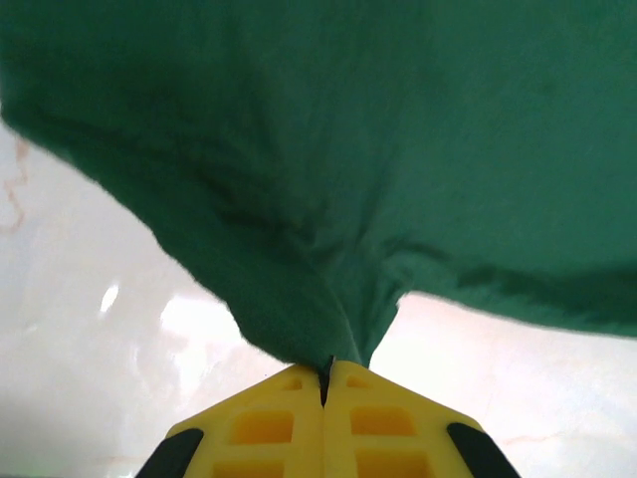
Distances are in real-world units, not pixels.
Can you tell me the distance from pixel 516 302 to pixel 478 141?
114 mm

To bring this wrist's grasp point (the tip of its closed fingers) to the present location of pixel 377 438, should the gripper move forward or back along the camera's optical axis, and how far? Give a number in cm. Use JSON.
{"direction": "back", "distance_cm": 3.3}

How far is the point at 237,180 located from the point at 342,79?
0.269ft

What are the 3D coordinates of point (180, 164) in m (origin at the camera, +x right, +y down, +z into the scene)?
(-0.076, -0.040, 0.214)

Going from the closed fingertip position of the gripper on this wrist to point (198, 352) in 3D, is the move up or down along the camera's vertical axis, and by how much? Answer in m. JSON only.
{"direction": "down", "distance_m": 0.035}

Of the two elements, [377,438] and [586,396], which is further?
[586,396]

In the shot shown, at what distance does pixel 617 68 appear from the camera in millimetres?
244

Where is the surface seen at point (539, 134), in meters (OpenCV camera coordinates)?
(0.140, -0.066, 0.247)

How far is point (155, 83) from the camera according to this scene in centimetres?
20.4

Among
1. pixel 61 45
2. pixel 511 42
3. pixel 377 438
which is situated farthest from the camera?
pixel 511 42

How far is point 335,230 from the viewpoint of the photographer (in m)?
0.24

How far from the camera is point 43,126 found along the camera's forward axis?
197 millimetres

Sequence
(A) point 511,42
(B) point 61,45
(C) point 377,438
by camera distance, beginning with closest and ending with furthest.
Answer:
(C) point 377,438
(B) point 61,45
(A) point 511,42

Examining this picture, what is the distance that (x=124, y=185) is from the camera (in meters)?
0.21

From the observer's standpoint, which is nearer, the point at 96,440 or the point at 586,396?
the point at 96,440

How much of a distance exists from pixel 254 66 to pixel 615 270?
29.2 cm

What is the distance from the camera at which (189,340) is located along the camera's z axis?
0.784 feet

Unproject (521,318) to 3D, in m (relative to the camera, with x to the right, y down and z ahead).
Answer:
(0.143, 0.056, 0.275)

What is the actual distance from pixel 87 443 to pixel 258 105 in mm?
233

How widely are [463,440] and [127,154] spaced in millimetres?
207

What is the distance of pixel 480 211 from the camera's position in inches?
9.92

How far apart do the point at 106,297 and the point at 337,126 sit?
165 millimetres

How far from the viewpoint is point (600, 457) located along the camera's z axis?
12.84 inches

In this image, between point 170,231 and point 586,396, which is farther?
point 586,396

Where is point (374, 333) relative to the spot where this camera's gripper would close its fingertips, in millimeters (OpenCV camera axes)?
(35, 27, 164)

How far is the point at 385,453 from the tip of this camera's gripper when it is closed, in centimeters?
3.6

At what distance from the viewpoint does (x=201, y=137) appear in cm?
21.4
